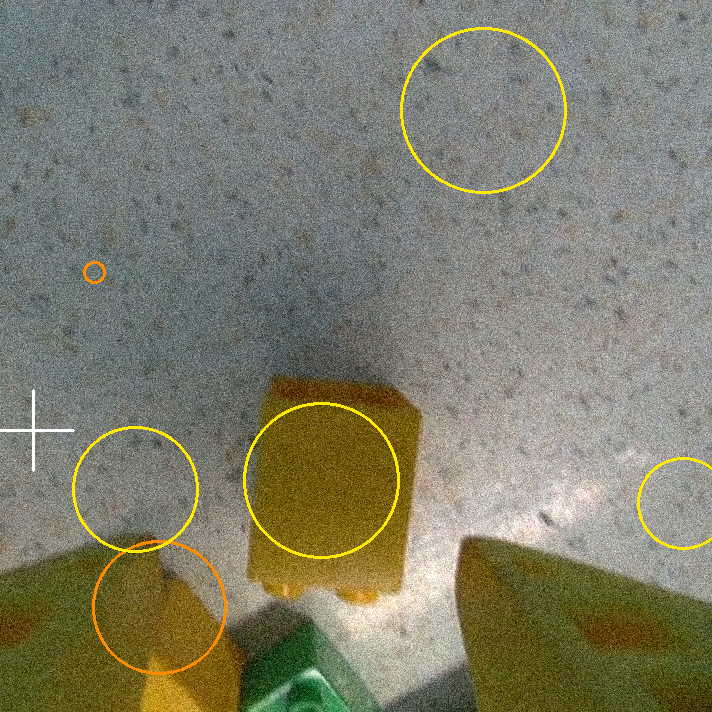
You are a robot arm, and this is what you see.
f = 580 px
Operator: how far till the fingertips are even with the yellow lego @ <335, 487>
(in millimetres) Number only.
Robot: 23
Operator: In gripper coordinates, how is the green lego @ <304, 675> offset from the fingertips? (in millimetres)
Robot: left: 0; down: 55; forward: 18
